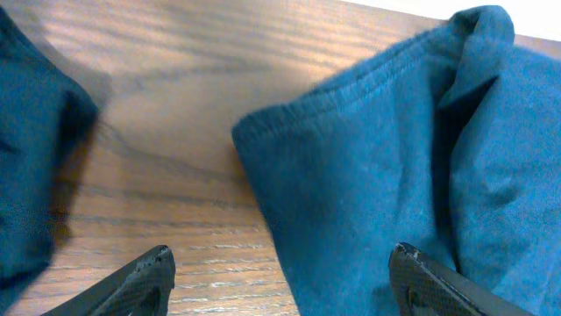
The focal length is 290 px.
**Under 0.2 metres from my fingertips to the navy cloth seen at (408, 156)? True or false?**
true

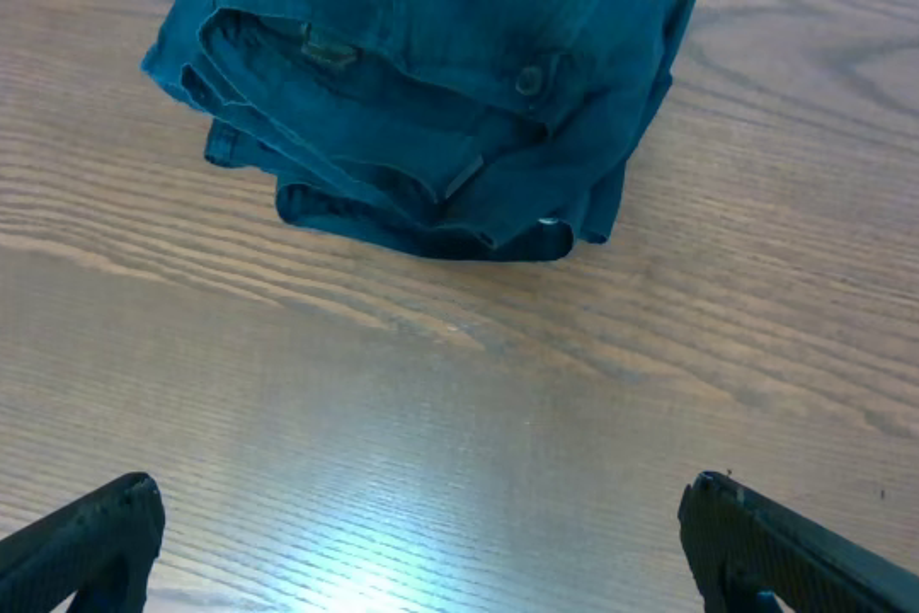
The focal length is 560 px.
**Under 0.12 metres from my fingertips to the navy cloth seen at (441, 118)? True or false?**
false

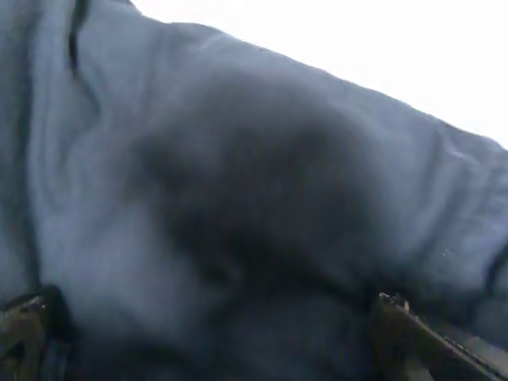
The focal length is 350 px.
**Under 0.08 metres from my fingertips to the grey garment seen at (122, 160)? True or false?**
true

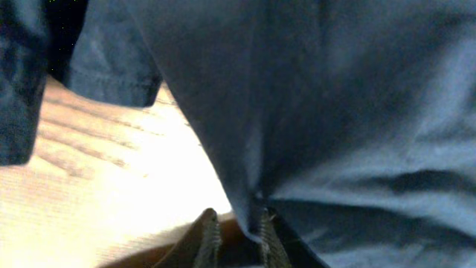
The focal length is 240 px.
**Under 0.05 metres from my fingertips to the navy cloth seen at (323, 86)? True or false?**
false

